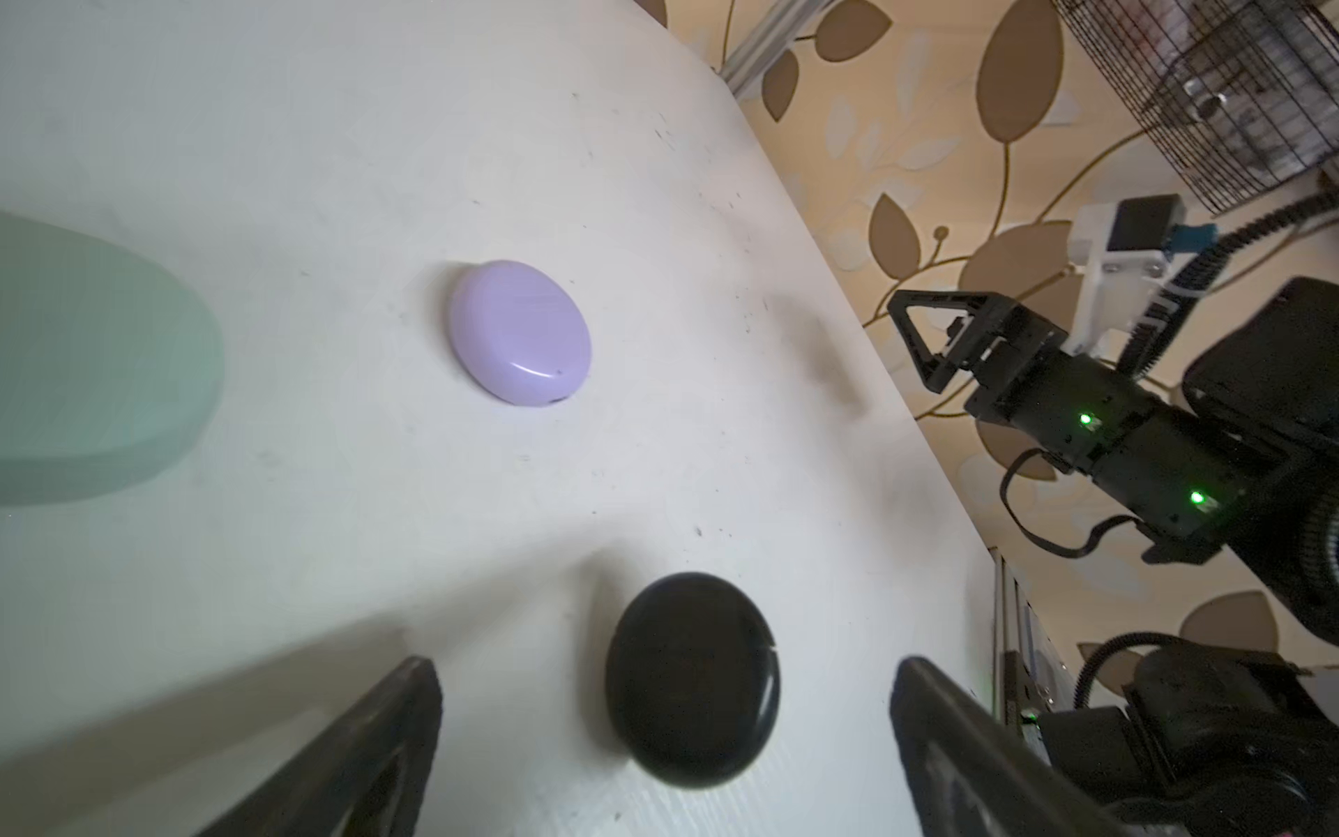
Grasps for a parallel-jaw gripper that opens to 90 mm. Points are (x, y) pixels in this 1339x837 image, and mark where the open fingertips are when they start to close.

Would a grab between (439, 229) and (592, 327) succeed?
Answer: No

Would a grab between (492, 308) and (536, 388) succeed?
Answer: No

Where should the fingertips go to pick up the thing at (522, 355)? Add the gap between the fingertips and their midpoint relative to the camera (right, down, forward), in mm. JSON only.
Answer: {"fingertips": [[425, 264], [591, 416]], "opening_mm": 72, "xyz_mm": [-54, -24, 163]}

